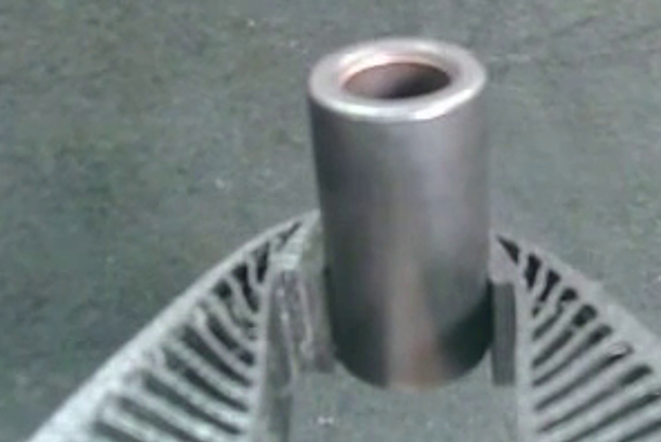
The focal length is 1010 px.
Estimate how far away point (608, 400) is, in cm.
9.6
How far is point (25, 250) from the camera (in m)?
0.181
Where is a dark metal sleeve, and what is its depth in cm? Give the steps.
Pixel: (395, 200)
Opposite edges: (396, 39), (403, 386)
Size in pixels = √((403 - 396)² + (386 - 39)²) = 347 px
Physical size ≈ 4.1 cm
Depth = focal length × physical size / size in pixels = 1010 × 4.1 / 347 = 11.9 cm
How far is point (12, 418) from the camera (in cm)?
16.7
